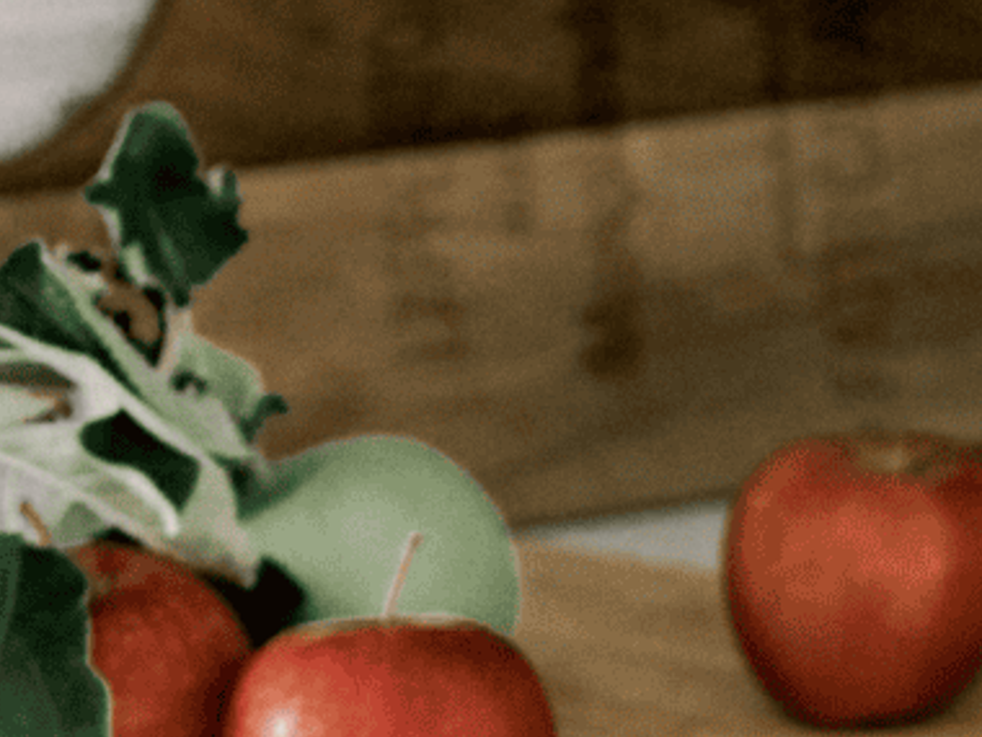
Operator: What's the depth to the green apple near (373, 528)? Use cm. Reply in plain English.
Robot: Estimated at 112.7 centimeters.
Operator: 70 centimeters: is pixel (856, 683) farther than that from the camera?
Robot: yes
Operator: Estimate, in the real 3D scene, the distance from the green apple near (373, 528) to pixel (856, 683). Use cm. Reply in plain English.
Robot: Somewhere around 13.5 centimeters.
Operator: So how far is pixel (220, 526) from pixel (3, 663)? Use cm. Reply in plain English.
Robot: Around 10.4 centimeters.
Operator: What depth would a depth sensor at the camera report for pixel (220, 526)? Use cm. Reply in plain English.
Robot: Somewhere near 111.2 centimeters.
Operator: Pixel (422, 585) is how far from the camera? Use cm. Reply in plain English.
Robot: That's 112.5 centimeters.
Operator: Determine whether pixel (3, 663) is located at a distance greater than 40 centimeters from the camera.
Robot: yes
